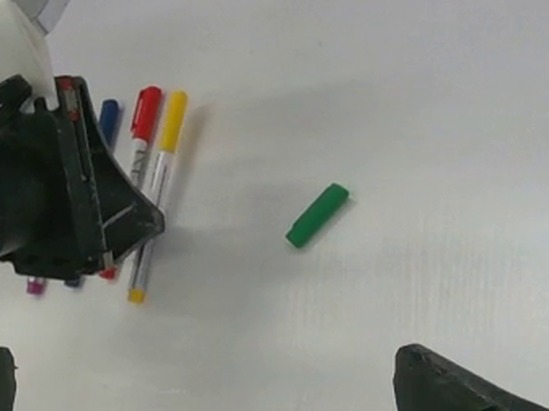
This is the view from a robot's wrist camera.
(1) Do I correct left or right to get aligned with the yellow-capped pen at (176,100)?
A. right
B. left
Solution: B. left
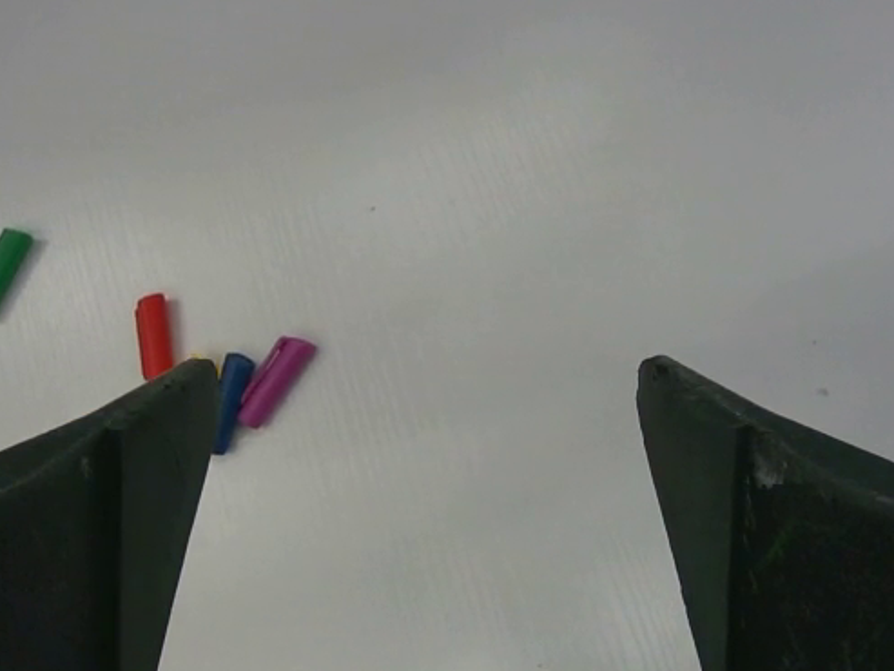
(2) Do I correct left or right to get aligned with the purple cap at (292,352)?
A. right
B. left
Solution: B. left
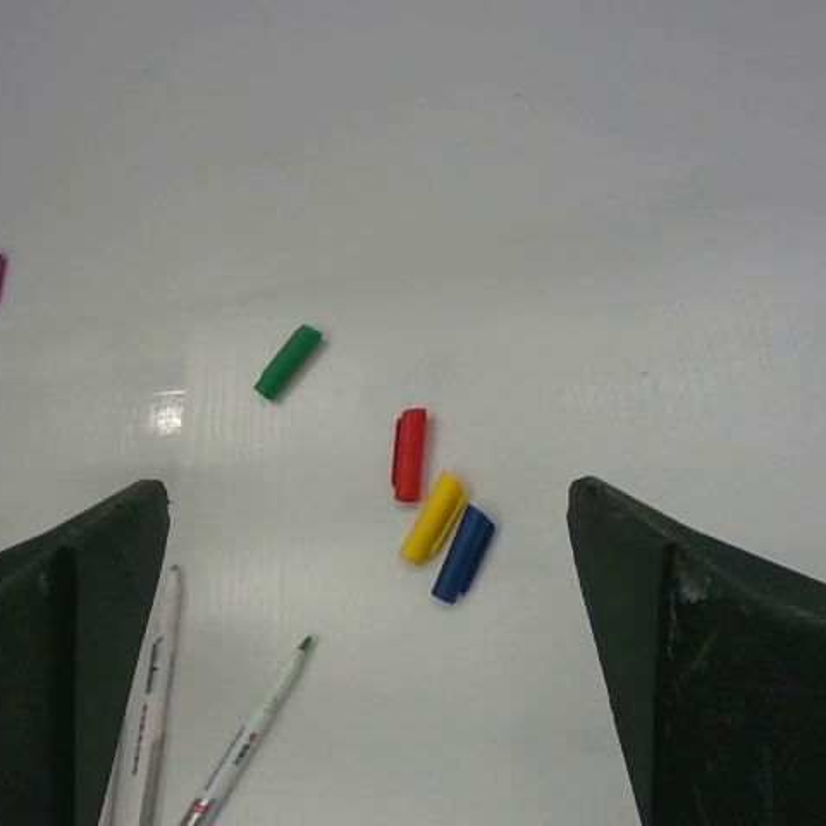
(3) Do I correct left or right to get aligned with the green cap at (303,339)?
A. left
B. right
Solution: A. left
